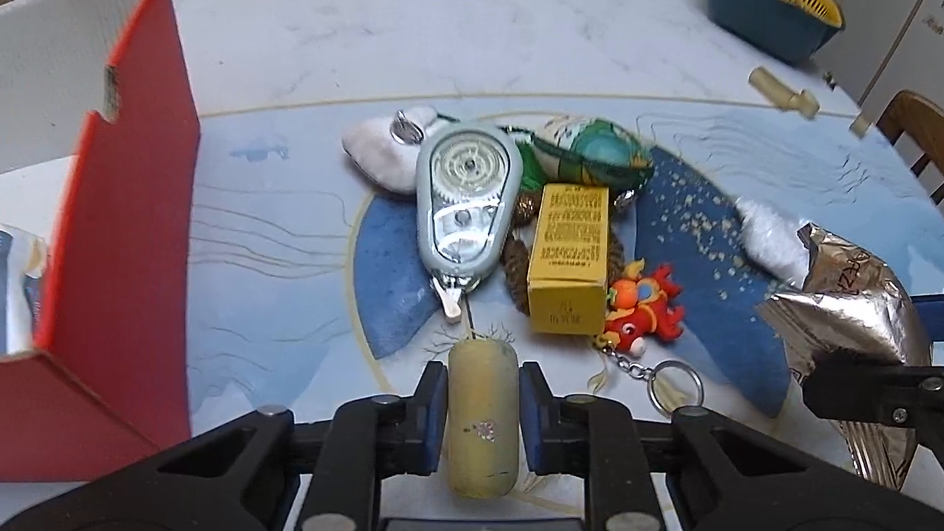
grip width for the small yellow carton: 0.031 m
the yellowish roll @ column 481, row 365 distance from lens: 0.152 m
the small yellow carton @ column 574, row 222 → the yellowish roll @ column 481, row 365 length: 0.094 m
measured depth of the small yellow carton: 0.223 m
